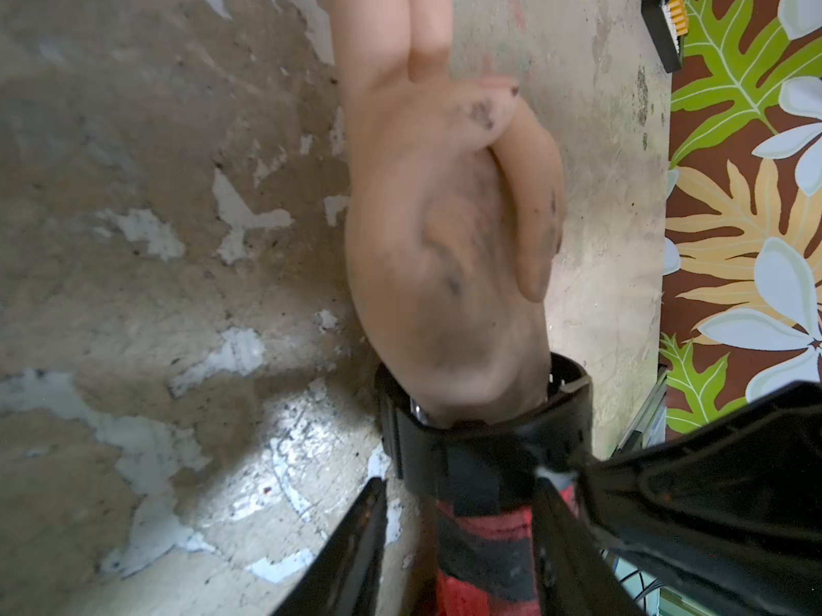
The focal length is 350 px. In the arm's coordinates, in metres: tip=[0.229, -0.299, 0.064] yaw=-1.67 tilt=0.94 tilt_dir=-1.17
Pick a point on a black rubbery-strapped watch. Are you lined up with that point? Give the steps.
Black rubbery-strapped watch: pixel (471, 465)
Spot straight below the gripper: (396, 463)
Offset right in the picture ≈ 0.005 m
Offset up in the picture ≈ 0.007 m
Picture right, in the arm's axes = (cos(yaw), sin(yaw)) = (cos(-1.67), sin(-1.67)) = (-0.099, -0.995)
Picture up, in the arm's axes = (-sin(yaw), cos(yaw)) = (0.995, -0.099)
Move = offset right · picture right + offset up · picture up = 0.005 · (-0.099, -0.995) + 0.007 · (0.995, -0.099) = (0.006, -0.006) m
Target = tip + move = (0.229, -0.299) + (0.006, -0.006) = (0.235, -0.305) m
Length of the move = √(0.006² + (-0.006)²) = 0.008 m
Lined up (within 0.02 m)? 0.008 < 0.02, so yes
